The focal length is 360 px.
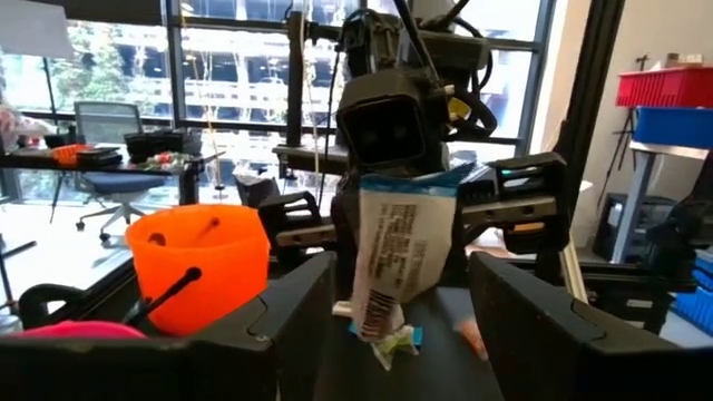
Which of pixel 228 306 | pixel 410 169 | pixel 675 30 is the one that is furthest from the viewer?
pixel 675 30

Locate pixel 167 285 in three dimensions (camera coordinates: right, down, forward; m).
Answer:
(-0.215, 0.091, 0.400)

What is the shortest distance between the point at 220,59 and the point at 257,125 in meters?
0.613

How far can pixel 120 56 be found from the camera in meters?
2.935

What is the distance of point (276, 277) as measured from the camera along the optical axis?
616 mm

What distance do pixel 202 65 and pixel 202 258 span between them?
3.132 meters

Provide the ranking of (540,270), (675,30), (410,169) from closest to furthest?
(410,169)
(540,270)
(675,30)

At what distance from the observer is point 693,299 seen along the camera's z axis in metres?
2.052

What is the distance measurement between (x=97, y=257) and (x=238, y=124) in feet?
4.897

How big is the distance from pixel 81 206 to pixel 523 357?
12.896 feet

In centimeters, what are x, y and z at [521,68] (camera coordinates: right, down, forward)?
(143.7, -120.1, 317.3)

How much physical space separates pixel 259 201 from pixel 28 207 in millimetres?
2029

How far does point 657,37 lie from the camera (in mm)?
2785

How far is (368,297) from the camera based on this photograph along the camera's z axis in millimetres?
119

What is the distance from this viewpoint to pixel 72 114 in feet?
9.853

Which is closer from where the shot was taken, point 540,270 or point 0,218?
point 540,270

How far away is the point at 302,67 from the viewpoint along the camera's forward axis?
107.5 cm

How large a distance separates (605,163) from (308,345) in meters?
3.588

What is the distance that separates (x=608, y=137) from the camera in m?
2.937

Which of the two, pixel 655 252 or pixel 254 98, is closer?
pixel 655 252

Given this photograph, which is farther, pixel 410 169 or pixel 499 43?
pixel 499 43

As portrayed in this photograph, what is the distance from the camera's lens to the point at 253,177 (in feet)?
10.450

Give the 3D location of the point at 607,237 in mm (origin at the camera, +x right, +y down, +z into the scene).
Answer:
(1970, 268, 2837)
